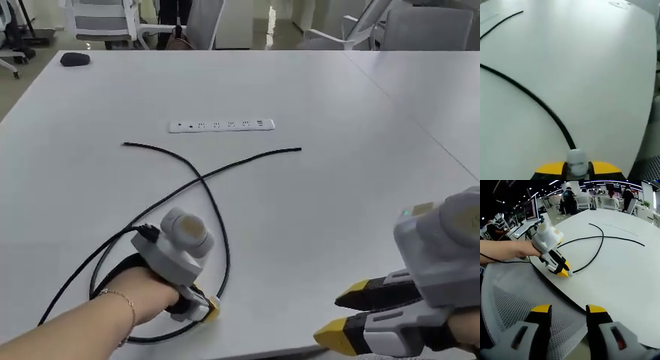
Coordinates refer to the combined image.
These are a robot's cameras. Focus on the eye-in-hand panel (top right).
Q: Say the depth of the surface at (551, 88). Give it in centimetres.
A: 17.3 cm
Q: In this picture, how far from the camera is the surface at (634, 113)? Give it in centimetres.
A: 16.6 cm
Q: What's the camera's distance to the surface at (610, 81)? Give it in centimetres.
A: 19.7 cm
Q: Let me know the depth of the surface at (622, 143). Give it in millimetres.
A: 138 mm
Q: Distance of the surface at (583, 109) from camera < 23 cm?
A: yes
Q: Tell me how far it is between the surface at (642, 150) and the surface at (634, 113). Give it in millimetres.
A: 60 mm
